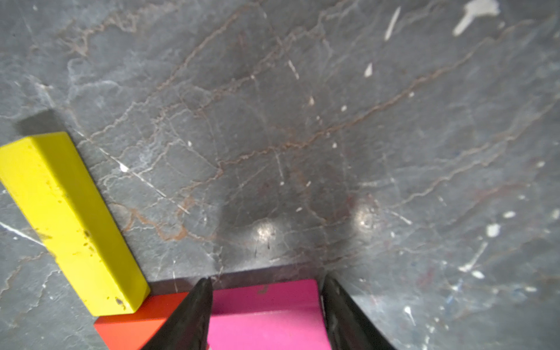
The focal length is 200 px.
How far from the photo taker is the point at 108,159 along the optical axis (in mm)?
88

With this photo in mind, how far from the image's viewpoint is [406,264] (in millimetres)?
85

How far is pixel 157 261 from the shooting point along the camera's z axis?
0.343 feet

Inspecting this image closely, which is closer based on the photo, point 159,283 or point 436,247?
point 436,247

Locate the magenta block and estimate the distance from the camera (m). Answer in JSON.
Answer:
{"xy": [266, 315], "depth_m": 0.088}

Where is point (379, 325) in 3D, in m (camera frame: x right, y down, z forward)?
(0.055, 0.071, 0.098)

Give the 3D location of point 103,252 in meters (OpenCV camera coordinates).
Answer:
(-0.079, 0.034, 0.092)

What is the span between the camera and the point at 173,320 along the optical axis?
0.221 feet

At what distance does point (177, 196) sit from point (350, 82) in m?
0.082

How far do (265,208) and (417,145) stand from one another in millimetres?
62

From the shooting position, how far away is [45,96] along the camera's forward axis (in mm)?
82

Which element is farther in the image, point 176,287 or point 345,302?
point 176,287

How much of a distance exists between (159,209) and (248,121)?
0.059 metres

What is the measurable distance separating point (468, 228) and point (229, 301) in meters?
0.107

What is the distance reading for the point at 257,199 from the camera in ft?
0.278

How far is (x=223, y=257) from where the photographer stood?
98 mm

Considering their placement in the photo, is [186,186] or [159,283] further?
[159,283]

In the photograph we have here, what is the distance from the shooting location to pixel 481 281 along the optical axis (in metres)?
0.083
